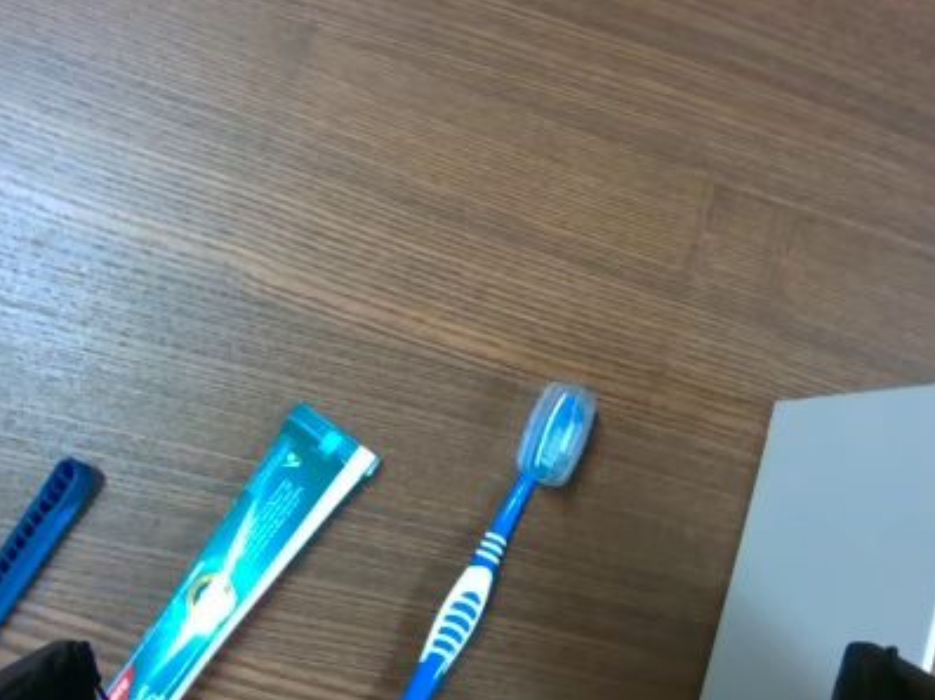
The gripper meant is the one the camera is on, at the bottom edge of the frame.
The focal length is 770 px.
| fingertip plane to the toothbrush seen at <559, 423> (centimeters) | 16.3 |
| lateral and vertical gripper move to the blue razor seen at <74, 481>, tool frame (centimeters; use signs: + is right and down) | [-12.7, 5.6] |
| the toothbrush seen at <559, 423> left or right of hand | right |
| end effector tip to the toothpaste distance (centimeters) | 17.3 |
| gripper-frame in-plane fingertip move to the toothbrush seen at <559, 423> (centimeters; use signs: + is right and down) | [3.1, 4.7] |
